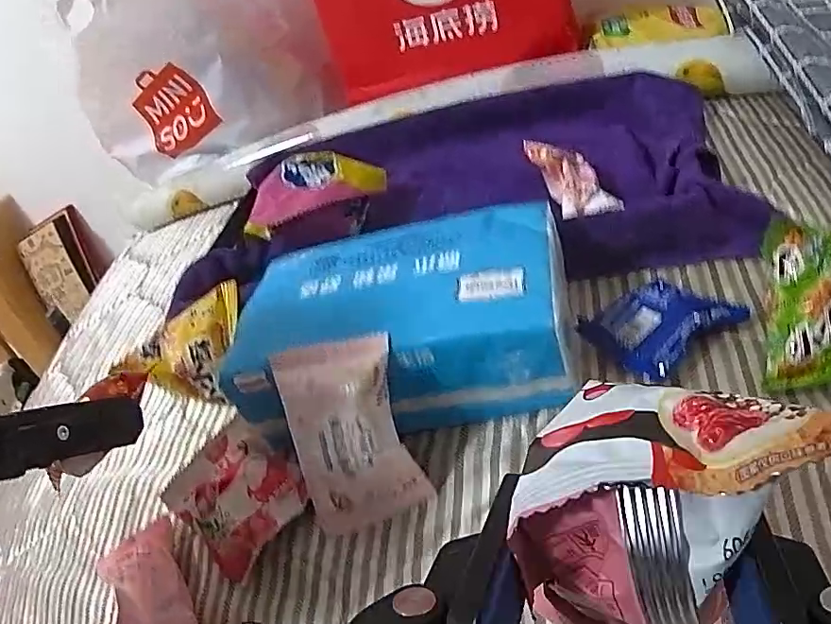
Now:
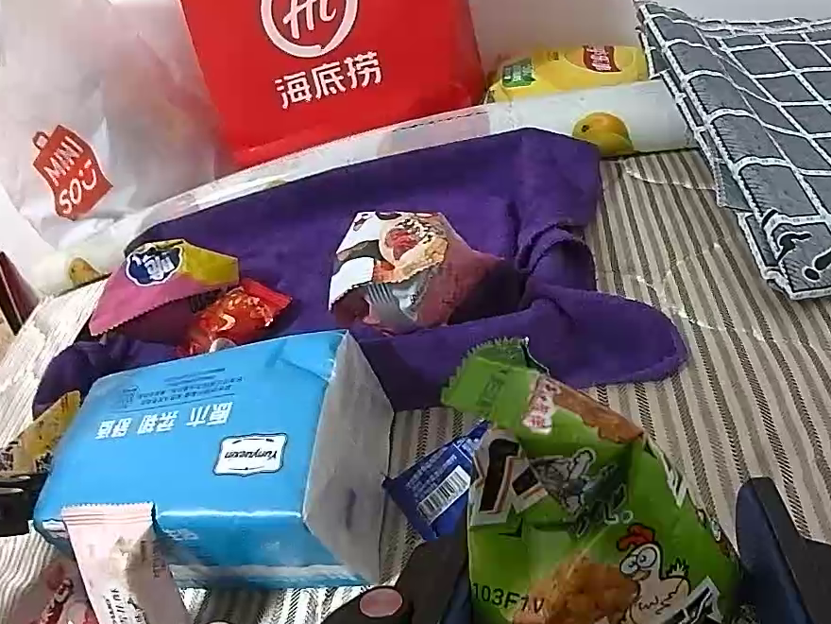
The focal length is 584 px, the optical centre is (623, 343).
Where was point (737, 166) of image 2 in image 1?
[824, 101]
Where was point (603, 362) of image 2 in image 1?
[742, 239]
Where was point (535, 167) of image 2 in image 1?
[652, 101]
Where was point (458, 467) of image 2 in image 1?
[644, 308]
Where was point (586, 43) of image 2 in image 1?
[669, 3]
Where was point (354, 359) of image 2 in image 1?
[554, 226]
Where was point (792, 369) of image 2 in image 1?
out of view
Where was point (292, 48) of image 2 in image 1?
out of view
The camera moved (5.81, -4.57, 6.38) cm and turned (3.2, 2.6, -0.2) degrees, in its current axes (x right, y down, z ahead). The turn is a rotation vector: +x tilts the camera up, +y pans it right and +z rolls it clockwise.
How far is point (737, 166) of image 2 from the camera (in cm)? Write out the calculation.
Same point in image 1: (824, 101)
Lens distortion: too large to triangulate
Depth by eye ≈ 29.6 cm
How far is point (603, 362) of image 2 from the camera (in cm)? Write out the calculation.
Same point in image 1: (742, 239)
Lens distortion: small
With the camera's turn undone = (742, 239) rotated by (-3.2, -2.6, 0.2) degrees = (714, 273)
Parallax in x = 714 − 603 = 111 px
Pixels from centre = 714 − 623 = 91 px
Depth = (focal length × move right − pixels from centre × move ahead) / parallax = (584 × 5.81 − 91 × 6.38) / 111 = (3393.04 − 580.58) / 111 = 2812.46 / 111 = 25.3 cm
